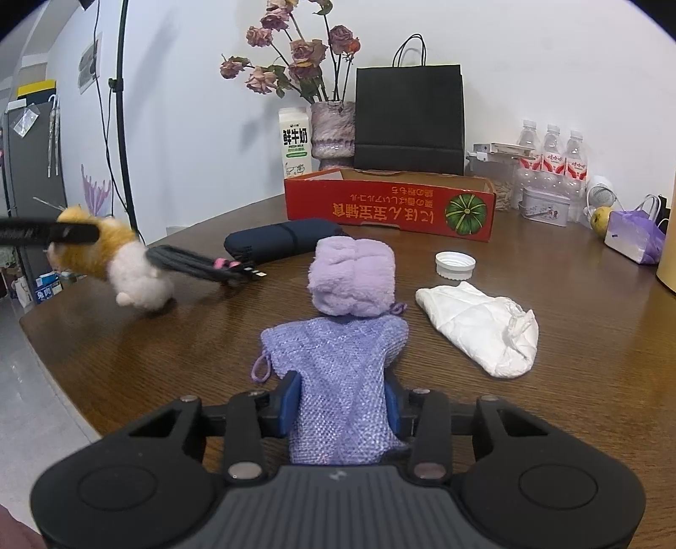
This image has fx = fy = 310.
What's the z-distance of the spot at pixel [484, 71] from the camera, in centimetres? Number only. 54.2
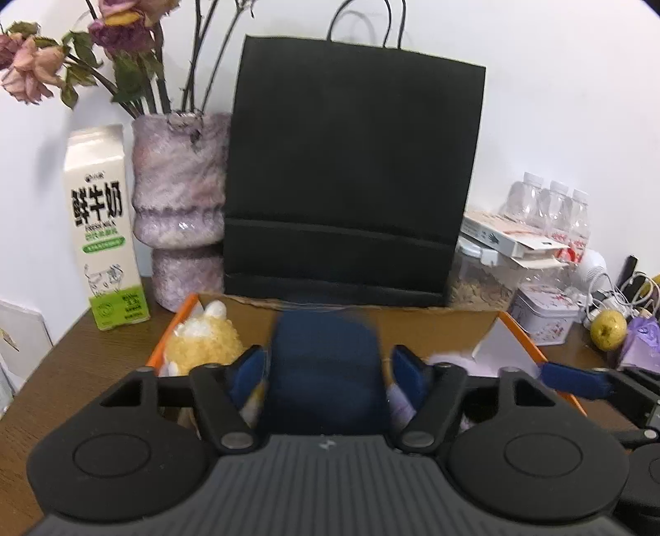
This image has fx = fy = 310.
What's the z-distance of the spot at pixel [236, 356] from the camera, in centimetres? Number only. 19.2
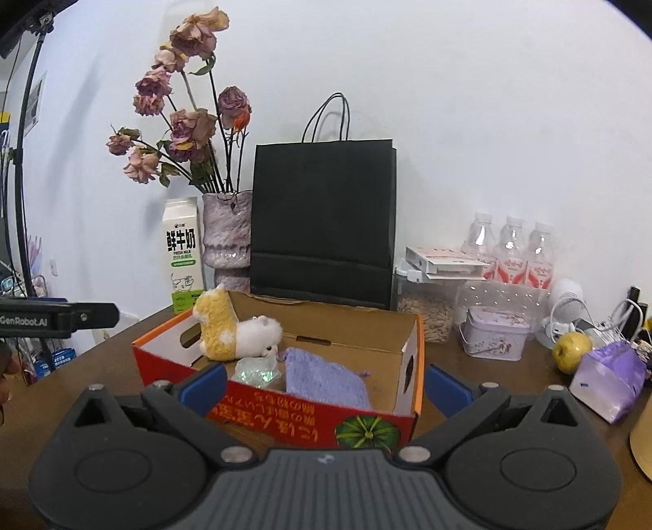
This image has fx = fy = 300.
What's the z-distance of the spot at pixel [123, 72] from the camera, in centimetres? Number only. 63.4
